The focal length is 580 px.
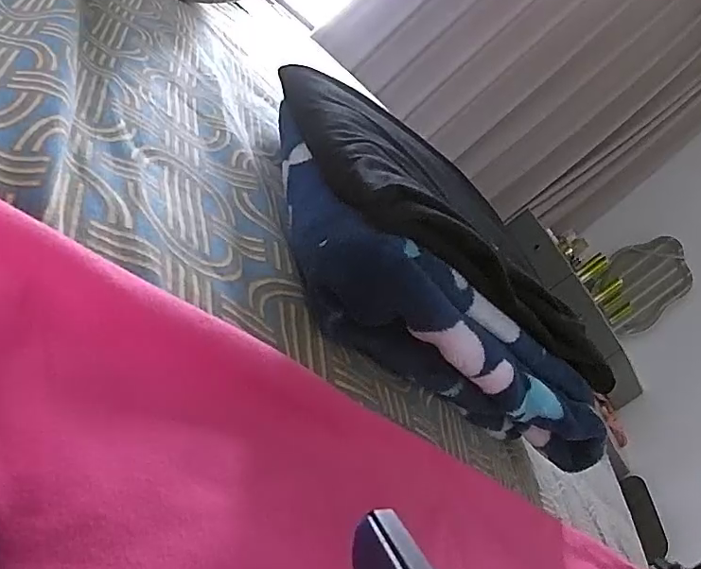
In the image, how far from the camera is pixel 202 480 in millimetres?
145

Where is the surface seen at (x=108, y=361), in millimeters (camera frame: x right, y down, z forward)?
(-62, 19, 140)

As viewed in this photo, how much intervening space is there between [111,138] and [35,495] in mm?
183

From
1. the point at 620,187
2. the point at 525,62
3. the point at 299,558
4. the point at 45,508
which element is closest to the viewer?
the point at 45,508

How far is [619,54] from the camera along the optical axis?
2270mm

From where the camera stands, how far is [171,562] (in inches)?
4.68

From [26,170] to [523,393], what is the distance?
0.917 feet

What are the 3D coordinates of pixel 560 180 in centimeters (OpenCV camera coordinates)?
(102.4, -50.9, 263.7)

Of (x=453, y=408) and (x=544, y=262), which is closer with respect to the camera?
(x=453, y=408)

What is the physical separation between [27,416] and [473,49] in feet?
7.61

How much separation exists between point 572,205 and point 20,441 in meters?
2.94

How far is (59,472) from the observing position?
0.361 ft

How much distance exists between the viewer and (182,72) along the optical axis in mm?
384

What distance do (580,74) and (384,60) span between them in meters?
0.91

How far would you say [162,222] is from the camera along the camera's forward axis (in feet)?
0.75

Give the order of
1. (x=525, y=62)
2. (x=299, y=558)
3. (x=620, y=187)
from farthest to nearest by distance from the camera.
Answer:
(x=620, y=187) → (x=525, y=62) → (x=299, y=558)

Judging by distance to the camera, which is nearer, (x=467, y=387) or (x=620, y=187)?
(x=467, y=387)

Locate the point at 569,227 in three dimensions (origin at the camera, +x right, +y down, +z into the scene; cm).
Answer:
(113.5, -31.4, 283.6)

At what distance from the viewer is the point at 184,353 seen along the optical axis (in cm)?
16.2

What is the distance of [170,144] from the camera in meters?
0.29

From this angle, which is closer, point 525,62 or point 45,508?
point 45,508

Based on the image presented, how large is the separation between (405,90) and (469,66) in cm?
28.9

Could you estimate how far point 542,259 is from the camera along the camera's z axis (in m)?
2.51
